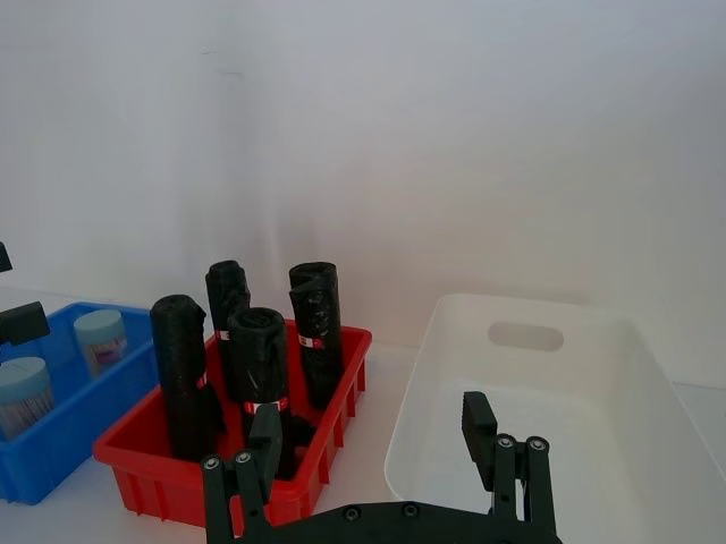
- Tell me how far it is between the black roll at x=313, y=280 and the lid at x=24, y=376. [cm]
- Approx. 28.3 centimeters
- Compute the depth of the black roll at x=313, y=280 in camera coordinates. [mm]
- Approx. 427 millimeters
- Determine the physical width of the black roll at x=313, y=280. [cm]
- Approx. 4.1 centimeters
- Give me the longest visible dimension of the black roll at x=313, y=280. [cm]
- Approx. 15.8 centimeters
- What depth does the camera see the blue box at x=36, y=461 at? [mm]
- Approx. 370 millimeters
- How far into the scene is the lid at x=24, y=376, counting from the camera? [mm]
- Approx. 412 millimeters
